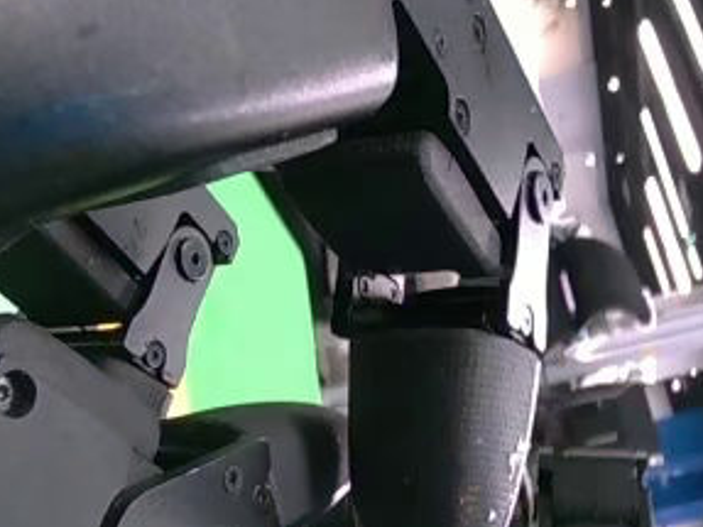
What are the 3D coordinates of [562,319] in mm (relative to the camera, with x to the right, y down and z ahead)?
(471, 127, 2133)

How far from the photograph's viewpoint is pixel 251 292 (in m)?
0.775

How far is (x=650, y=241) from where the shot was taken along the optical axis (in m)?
5.452

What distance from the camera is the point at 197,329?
646mm

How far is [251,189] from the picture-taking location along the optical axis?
0.855 meters

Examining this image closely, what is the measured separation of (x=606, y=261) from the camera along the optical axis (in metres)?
2.161

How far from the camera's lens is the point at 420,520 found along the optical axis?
132 millimetres

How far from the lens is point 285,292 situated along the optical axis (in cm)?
87.1

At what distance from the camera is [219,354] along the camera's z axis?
0.670 m

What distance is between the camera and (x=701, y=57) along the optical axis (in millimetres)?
5230
